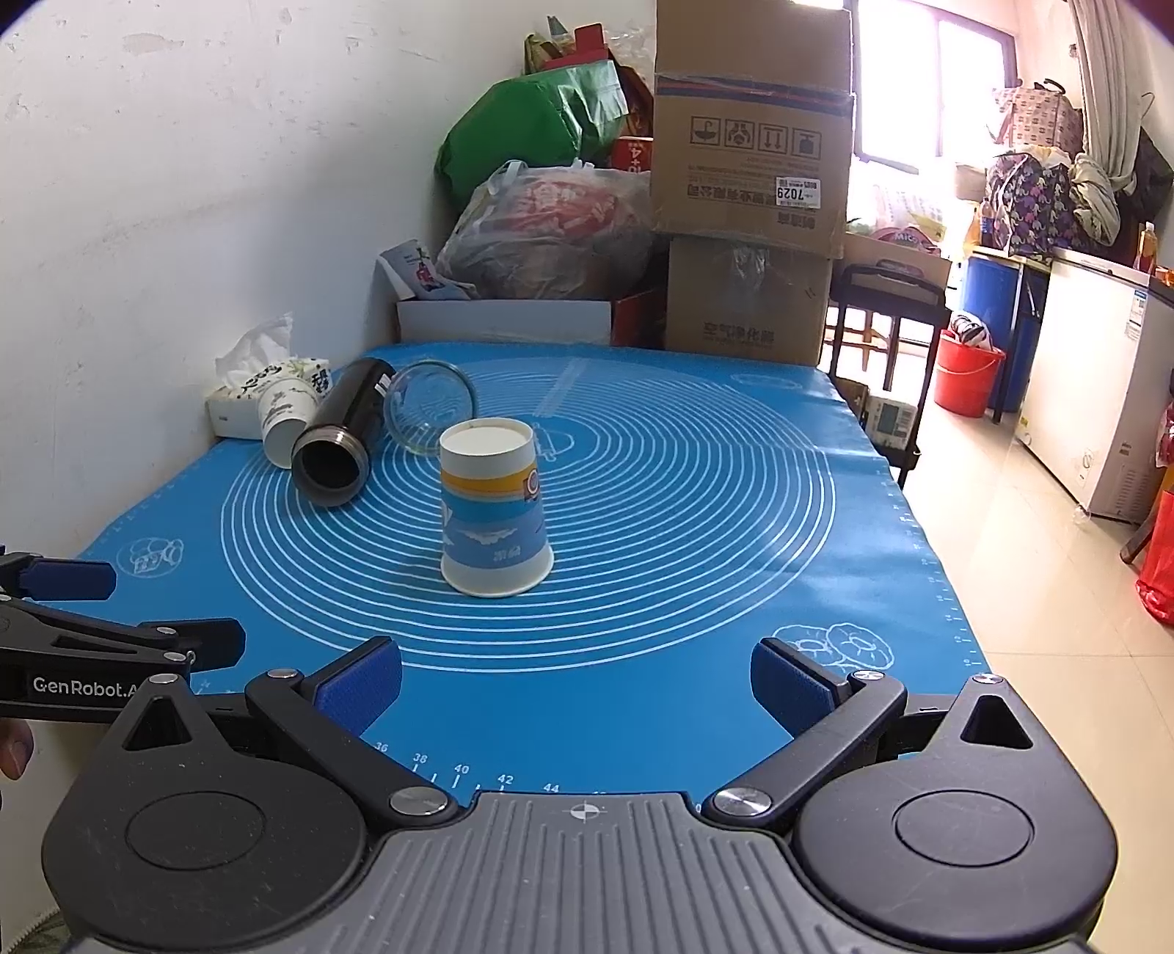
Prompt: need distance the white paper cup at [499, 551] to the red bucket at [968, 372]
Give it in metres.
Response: 2.275

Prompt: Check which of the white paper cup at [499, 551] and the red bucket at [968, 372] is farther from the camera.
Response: red bucket

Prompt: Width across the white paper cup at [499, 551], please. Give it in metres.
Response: 0.055

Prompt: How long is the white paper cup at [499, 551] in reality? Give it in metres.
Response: 0.100

